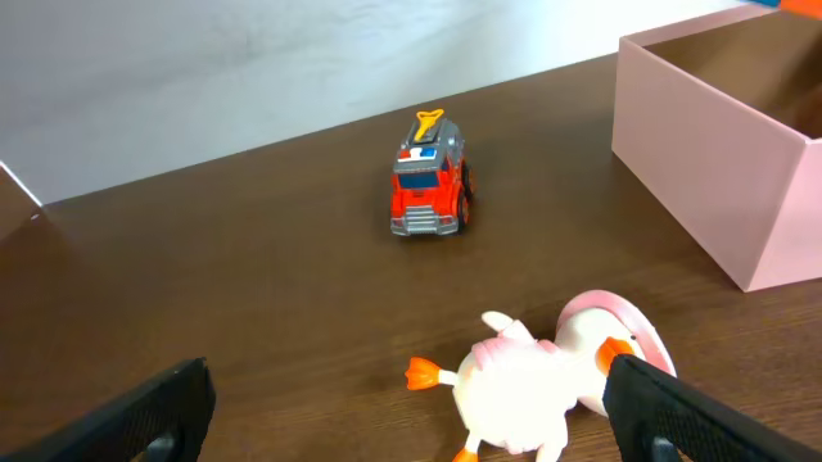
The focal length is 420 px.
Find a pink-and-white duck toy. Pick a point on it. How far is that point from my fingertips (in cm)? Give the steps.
Where the fingertips would meet: at (407, 379), depth ≈ 9.5 cm
Pink-and-white duck toy: at (523, 377), depth ≈ 19.2 cm
Forward = object depth - fingertip depth = 19.2 - 9.5 = 9.7 cm
Right of the fingertips ≈ 5.2 cm
Down from the fingertips ≈ 3.4 cm
Straight-line distance = √(forward² + right² + down²) = √(9.7² + 5.2² + 3.4²) = 11.5 cm
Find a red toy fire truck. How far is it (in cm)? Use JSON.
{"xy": [432, 198], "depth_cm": 32.5}
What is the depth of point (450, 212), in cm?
32.5
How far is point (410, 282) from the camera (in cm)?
32.1
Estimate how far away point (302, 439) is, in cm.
24.3
